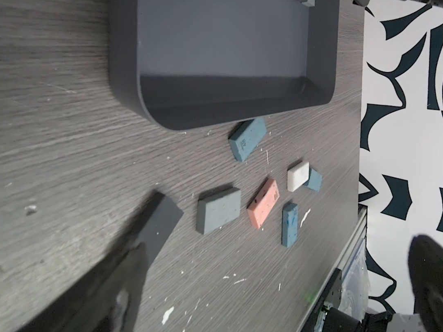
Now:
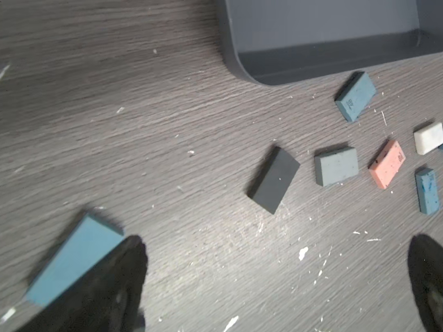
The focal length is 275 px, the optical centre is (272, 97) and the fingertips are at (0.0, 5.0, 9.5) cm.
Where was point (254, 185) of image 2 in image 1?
[123, 243]
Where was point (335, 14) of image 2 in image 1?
[242, 50]
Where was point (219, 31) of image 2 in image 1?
[109, 41]
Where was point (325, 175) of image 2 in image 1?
[208, 221]
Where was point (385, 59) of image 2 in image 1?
[277, 102]
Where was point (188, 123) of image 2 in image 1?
[35, 164]
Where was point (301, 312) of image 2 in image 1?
out of view
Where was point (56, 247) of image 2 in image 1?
out of view
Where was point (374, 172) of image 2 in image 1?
[252, 212]
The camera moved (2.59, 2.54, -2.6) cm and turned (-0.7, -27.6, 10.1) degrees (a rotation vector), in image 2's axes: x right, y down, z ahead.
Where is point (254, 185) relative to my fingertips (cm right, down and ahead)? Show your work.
Match in image 1: (123, 243)
Lens distortion: small
With the camera's turn undone = (123, 243) rotated by (0.7, 27.6, -10.1) degrees = (291, 234)
Parallax in y = 234 - 185 = 49 px
Pixels from centre = 234 - 97 = 137 px
Depth = (focal length · move down - pixels from centre · move ahead) / parallax = (275 · 2.54 - 137 · (-2.6)) / 49 = (698.5 - (-356.2)) / 49 = 1054.7 / 49 = 21.5 cm
Right of the camera ≈ -1.3 cm
Down from the camera ≈ 6.4 cm
Offset = (right, down, depth) - fingertips = (-1.3, 6.4, 21.5) - (0.0, 5.0, 9.5) = (-1.3, 1.4, 12.0) cm
If I closed now, would that point be between the fingertips? no
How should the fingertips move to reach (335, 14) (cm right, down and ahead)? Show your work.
Match in image 1: (242, 50)
Lens distortion: small
With the camera's turn undone = (242, 50) rotated by (0.7, 27.6, -10.1) degrees = (370, 38)
Parallax in x = 370 - 335 = 35 px
Pixels from centre = 370 - 272 = 98 px
Depth = (focal length · move right - pixels from centre · move ahead) / parallax = (275 · 2.59 - 98 · (-2.6)) / 35 = (712.25 - (-254.8)) / 35 = 967.05 / 35 = 27.6 cm
Right of the camera ≈ 6.3 cm
Down from the camera ≈ -7.8 cm
Offset = (right, down, depth) - fingertips = (6.3, -7.8, 27.6) - (0.0, 5.0, 9.5) = (6.3, -12.8, 18.1) cm
If I closed now, would that point be between the fingertips? no
